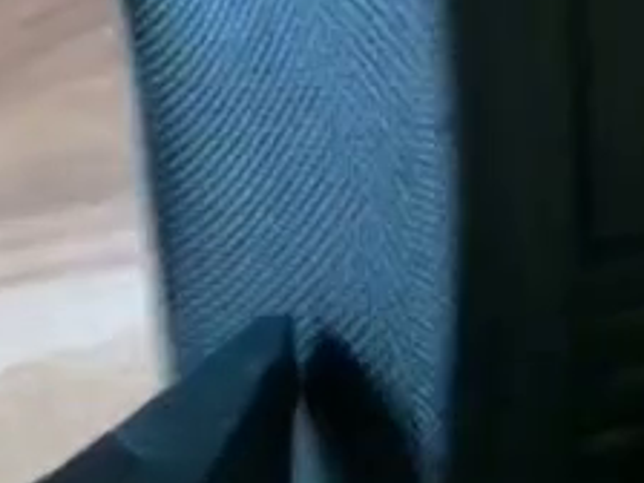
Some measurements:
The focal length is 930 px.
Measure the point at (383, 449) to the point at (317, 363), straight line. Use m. It's about 0.014 metres.
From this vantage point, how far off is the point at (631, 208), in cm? It's about 7.9 centimetres away.
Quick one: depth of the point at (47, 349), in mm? 177 millimetres, roughly.
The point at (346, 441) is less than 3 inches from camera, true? No
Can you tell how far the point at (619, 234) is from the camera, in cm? Its depth is about 7.9 centimetres.
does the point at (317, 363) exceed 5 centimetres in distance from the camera Yes
